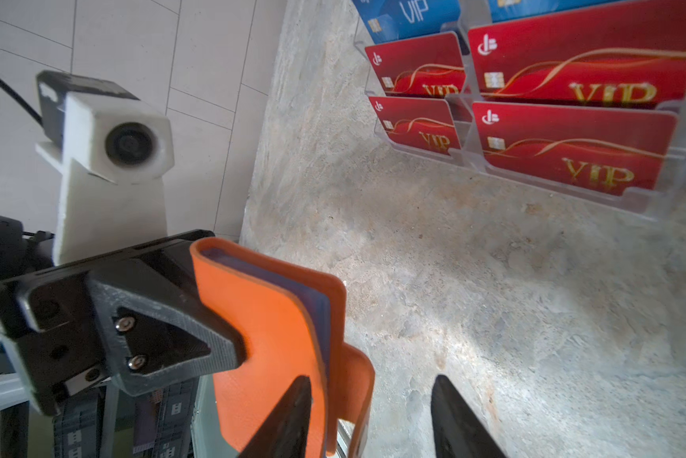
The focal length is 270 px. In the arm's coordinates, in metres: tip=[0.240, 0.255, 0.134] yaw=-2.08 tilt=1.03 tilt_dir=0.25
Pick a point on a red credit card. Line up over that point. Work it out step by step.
Red credit card: pixel (594, 148)
Where the gripper would land: (506, 347)
Gap right in the image ≈ 0.063 m
Gap up in the image ≈ 0.094 m
Image right, in the arm's axes = (cos(yaw), sin(yaw)) = (cos(-2.08), sin(-2.08)) = (-0.487, -0.873)
Image up, in the arm's axes = (-sin(yaw), cos(yaw)) = (0.873, -0.487)
Move = gap right · image right + gap up · image up = 0.063 · (-0.487, -0.873) + 0.094 · (0.873, -0.487) = (0.051, -0.101) m
Goal = tip + move = (0.240, 0.255) + (0.051, -0.101) = (0.291, 0.154) m
Length of the move = √(0.051² + (-0.101)²) = 0.113 m
Lined up to begin with (within 0.02 m)? 0.113 ≥ 0.02, so no
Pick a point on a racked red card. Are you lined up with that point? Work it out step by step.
Racked red card: pixel (417, 66)
Where the gripper would land: (506, 347)
Gap right in the image ≈ -0.014 m
Gap up in the image ≈ 0.173 m
Image right, in the arm's axes = (cos(yaw), sin(yaw)) = (cos(-2.08), sin(-2.08)) = (-0.487, -0.873)
Image up, in the arm's axes = (-sin(yaw), cos(yaw)) = (0.873, -0.487)
Move = gap right · image right + gap up · image up = -0.014 · (-0.487, -0.873) + 0.173 · (0.873, -0.487) = (0.158, -0.072) m
Goal = tip + move = (0.240, 0.255) + (0.158, -0.072) = (0.398, 0.183) m
Length of the move = √(0.158² + (-0.072)²) = 0.174 m
Lined up (within 0.02 m)? 0.174 ≥ 0.02, so no
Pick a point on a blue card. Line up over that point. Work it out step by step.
Blue card: pixel (401, 10)
Where the gripper would land: (506, 347)
Gap right in the image ≈ -0.011 m
Gap up in the image ≈ 0.198 m
Image right, in the arm's axes = (cos(yaw), sin(yaw)) = (cos(-2.08), sin(-2.08)) = (-0.487, -0.873)
Image up, in the arm's axes = (-sin(yaw), cos(yaw)) = (0.873, -0.487)
Move = gap right · image right + gap up · image up = -0.011 · (-0.487, -0.873) + 0.198 · (0.873, -0.487) = (0.178, -0.087) m
Goal = tip + move = (0.240, 0.255) + (0.178, -0.087) = (0.418, 0.168) m
Length of the move = √(0.178² + (-0.087)²) = 0.198 m
Lined up to begin with (within 0.02 m)? 0.198 ≥ 0.02, so no
